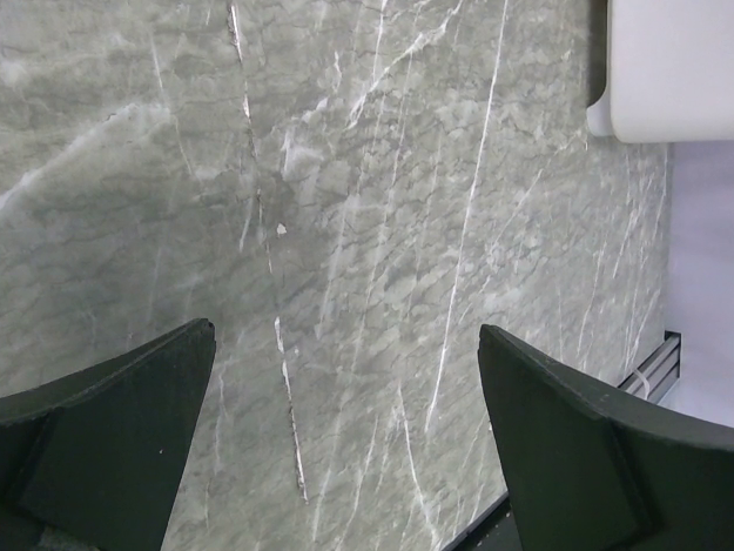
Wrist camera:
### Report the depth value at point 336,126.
approx. 9.2 in

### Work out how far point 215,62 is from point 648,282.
approx. 22.8 in

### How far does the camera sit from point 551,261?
approx. 15.7 in

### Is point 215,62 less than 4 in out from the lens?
no

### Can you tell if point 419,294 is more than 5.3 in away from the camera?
yes

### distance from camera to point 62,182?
approx. 6.2 in

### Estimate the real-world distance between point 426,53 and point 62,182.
approx. 8.1 in

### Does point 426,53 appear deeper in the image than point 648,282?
no

